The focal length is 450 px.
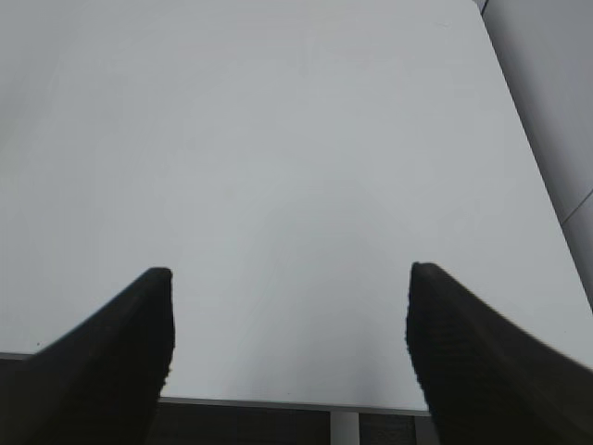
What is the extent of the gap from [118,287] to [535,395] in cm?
36.4

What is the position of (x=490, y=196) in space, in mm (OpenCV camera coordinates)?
(193, -10, 460)

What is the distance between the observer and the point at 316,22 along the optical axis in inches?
24.54

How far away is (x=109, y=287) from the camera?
0.377 metres

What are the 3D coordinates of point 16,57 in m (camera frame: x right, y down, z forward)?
(-0.335, -0.176, 0.542)

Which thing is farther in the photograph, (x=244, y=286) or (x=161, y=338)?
(x=244, y=286)

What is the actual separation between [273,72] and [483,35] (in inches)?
11.84

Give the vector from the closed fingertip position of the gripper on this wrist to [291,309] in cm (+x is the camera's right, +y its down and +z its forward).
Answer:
(-0.5, 6.0, 25.4)

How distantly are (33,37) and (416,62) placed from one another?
1.569 ft

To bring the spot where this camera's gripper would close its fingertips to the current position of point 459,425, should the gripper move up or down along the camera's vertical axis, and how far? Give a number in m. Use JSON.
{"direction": "down", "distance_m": 0.018}

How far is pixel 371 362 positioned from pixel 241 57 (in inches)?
15.53

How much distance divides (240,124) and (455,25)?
355 millimetres

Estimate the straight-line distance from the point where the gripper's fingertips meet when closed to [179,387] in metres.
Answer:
0.254

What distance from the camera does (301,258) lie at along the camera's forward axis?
0.404 m

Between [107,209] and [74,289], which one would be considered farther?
[107,209]

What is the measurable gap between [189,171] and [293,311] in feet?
0.592

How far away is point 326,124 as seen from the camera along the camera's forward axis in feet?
1.662

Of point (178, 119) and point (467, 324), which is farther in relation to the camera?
point (178, 119)

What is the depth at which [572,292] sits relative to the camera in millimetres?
401

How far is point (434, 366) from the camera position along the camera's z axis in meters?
0.104

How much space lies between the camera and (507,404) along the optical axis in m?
0.072

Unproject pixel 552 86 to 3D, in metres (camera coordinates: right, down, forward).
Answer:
(0.296, -0.139, 0.534)

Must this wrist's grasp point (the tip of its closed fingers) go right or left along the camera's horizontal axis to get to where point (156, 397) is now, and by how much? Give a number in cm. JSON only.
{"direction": "left", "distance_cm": 3.2}

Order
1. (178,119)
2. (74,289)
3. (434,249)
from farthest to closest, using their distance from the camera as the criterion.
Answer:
(178,119) → (434,249) → (74,289)

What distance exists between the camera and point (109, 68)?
0.541m

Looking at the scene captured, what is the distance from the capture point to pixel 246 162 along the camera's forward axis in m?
0.466

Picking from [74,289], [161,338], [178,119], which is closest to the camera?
[161,338]
